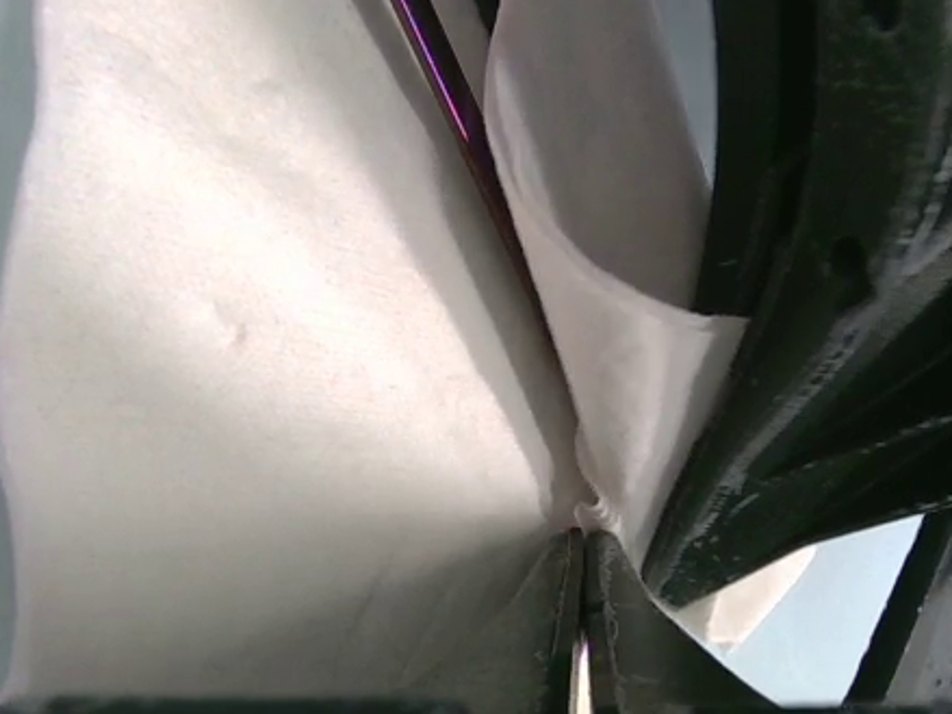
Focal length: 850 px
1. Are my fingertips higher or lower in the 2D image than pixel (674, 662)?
higher
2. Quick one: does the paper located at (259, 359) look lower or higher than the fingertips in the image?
higher
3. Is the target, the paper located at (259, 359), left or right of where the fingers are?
left
